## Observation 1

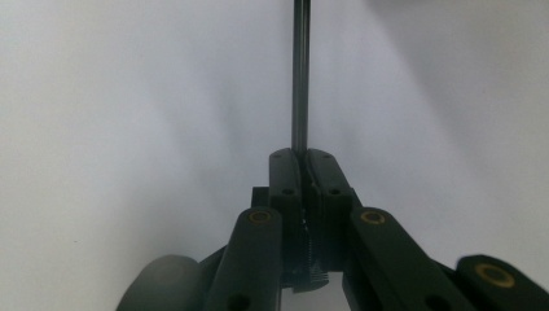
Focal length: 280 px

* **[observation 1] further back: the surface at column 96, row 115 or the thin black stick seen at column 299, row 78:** surface at column 96, row 115
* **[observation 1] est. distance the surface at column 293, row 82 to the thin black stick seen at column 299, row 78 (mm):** 16
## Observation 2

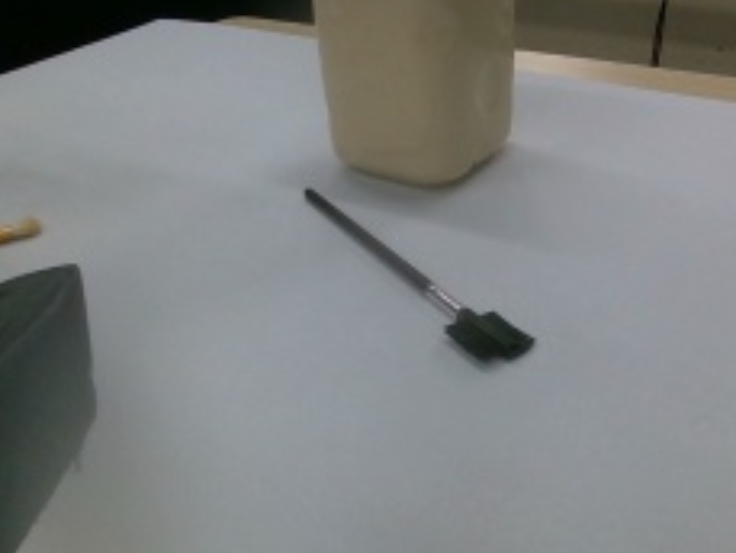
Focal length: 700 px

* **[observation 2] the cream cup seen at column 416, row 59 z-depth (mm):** 317
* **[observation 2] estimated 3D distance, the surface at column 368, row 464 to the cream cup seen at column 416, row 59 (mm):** 187
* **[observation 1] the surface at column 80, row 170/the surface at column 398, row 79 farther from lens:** surface at column 80, row 170
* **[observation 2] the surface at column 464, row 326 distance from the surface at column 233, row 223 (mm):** 144
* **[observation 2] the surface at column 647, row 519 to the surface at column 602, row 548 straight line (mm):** 17
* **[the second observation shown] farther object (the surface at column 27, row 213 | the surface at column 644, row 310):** surface at column 27, row 213
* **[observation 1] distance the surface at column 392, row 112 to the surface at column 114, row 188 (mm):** 138
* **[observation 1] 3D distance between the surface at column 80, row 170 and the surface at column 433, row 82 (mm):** 174
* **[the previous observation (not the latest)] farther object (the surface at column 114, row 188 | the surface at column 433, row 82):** surface at column 114, row 188
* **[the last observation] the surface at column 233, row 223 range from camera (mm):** 354
